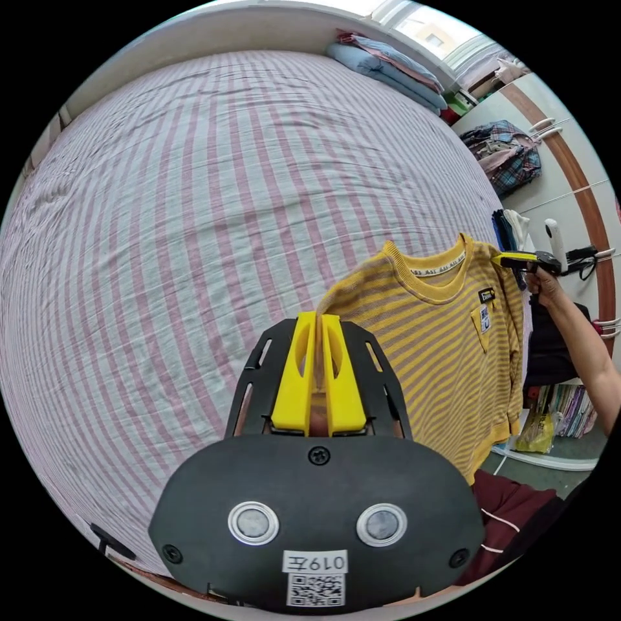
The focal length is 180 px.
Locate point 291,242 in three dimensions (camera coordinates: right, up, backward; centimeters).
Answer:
(-2.2, 7.4, -17.8)

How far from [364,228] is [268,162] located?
0.481ft

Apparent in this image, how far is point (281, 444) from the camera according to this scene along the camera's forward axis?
0.049m

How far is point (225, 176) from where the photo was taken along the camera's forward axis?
0.517 ft

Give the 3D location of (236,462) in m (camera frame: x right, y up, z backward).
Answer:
(-0.024, -0.046, -0.043)

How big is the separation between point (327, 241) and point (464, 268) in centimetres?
26.1

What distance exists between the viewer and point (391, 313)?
19.7 cm

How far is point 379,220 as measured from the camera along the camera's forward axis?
0.682 feet

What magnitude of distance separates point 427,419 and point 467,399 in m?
0.123

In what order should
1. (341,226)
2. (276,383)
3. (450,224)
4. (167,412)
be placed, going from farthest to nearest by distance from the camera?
(450,224) → (341,226) → (167,412) → (276,383)

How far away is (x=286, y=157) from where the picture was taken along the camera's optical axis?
0.180 metres

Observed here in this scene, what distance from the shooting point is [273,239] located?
6.79 inches

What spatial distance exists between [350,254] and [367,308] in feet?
0.207

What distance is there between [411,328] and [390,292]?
5.3 cm

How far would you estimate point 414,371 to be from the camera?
199 mm

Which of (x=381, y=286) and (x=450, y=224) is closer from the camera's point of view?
(x=381, y=286)

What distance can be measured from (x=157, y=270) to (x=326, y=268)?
0.174 metres

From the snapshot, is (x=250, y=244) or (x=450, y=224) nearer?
(x=250, y=244)

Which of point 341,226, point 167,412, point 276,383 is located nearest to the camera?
point 276,383

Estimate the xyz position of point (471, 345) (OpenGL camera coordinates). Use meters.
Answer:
(0.278, -0.053, -0.244)

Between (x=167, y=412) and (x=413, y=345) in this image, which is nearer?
(x=167, y=412)

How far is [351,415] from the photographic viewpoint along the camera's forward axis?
6.3cm

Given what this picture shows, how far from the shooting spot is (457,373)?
226 mm
